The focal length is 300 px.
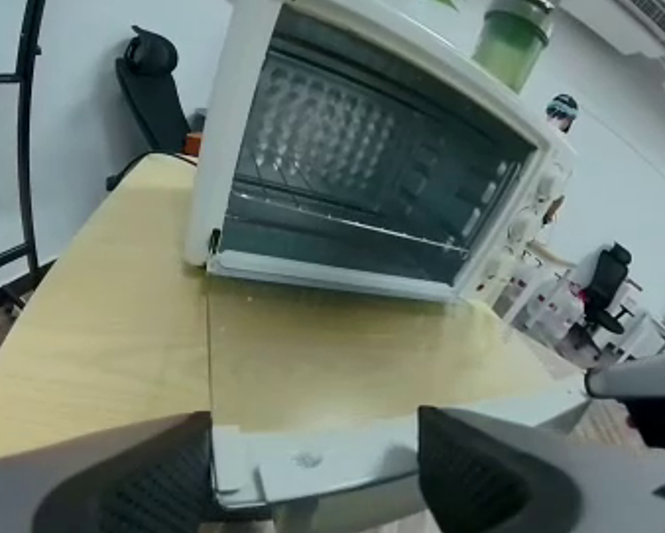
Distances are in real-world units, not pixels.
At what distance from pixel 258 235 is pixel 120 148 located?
1.271 m

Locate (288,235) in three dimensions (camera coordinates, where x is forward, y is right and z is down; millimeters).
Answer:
(286, -43, -31)

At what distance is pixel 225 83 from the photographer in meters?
0.178

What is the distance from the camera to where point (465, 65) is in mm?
218

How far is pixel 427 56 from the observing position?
207mm

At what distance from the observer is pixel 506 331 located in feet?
1.433

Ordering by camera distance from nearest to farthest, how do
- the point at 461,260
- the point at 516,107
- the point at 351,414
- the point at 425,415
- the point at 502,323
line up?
the point at 425,415
the point at 351,414
the point at 516,107
the point at 461,260
the point at 502,323

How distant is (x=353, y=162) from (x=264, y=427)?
0.443 metres

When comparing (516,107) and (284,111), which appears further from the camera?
(284,111)

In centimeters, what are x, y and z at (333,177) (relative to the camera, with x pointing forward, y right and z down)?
(51.0, 0.2, -15.7)

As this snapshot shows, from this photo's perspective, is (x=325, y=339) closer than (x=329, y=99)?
Yes

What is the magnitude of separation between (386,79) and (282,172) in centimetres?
25.2

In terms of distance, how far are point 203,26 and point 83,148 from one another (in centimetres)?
86.3

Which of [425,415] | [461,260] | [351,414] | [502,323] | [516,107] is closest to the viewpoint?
[425,415]

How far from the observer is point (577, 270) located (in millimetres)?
2952

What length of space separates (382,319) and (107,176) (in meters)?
1.354

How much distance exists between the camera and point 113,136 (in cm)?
100.3

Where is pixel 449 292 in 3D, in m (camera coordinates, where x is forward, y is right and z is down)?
(0.398, 0.163, 0.035)

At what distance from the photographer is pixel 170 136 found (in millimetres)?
1053

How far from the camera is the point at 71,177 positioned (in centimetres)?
89.4

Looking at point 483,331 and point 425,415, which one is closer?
point 425,415

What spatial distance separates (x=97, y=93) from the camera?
82.8cm

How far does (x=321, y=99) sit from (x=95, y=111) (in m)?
1.039
